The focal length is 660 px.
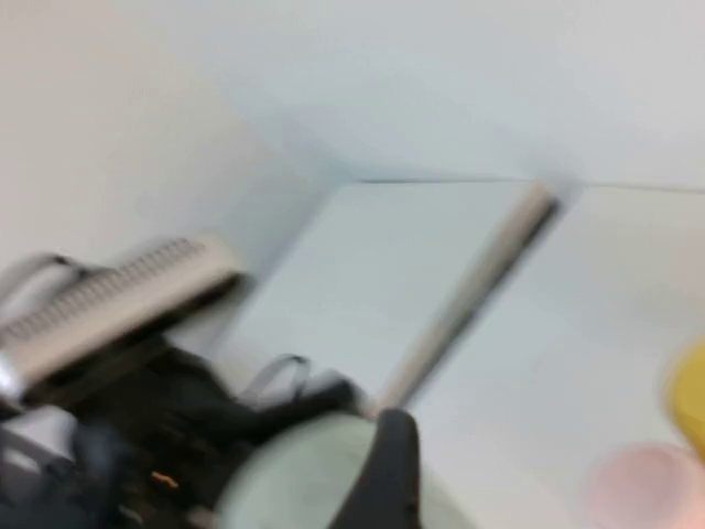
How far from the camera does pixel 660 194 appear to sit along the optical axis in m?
0.63

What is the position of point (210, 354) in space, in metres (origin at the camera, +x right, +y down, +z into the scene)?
(-0.259, 0.138, 1.265)

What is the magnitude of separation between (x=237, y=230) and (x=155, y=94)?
284 millimetres

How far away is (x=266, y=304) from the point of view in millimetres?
1207

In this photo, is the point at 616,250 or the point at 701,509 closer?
the point at 701,509

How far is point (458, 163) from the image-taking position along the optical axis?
875mm

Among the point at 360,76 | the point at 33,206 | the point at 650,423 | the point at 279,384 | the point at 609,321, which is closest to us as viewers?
the point at 650,423

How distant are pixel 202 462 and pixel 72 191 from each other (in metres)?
1.02

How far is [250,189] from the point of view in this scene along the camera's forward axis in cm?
127.8

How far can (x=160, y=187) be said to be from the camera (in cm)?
120.4

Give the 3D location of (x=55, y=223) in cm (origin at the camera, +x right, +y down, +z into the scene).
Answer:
(-49.6, -10.1, 113.8)

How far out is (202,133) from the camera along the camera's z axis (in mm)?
1218

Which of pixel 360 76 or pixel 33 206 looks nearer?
pixel 360 76

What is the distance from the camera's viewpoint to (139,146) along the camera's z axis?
3.852ft

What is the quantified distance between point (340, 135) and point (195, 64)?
331mm

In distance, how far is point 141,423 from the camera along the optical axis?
0.807ft

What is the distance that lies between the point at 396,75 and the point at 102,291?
61.0 centimetres
